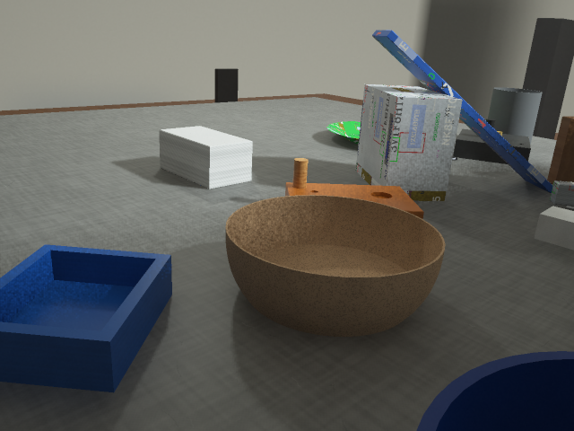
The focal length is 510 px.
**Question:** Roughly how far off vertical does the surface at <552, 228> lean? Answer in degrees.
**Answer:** ~0 degrees

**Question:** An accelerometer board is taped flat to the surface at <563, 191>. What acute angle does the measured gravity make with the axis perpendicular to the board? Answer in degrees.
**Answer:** ~90 degrees

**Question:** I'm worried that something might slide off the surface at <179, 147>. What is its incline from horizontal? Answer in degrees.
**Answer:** ~90 degrees

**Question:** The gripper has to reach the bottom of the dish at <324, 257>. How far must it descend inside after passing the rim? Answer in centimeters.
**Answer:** ~3.4 centimeters

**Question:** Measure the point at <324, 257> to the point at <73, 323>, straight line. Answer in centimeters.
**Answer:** ~16.0 centimeters

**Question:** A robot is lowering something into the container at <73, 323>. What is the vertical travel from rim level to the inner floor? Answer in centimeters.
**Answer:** ~1.9 centimeters

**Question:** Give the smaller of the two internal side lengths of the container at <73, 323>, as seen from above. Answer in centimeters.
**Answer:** ~6.0 centimeters

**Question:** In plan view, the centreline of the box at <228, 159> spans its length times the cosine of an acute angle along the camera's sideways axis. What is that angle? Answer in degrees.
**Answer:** ~47 degrees

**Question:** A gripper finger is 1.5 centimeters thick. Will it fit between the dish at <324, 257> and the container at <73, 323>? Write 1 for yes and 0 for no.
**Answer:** 1

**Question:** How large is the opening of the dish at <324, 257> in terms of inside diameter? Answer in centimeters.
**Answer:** ~12.4 centimeters

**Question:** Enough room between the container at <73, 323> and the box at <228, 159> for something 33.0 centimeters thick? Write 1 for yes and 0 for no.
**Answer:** 0

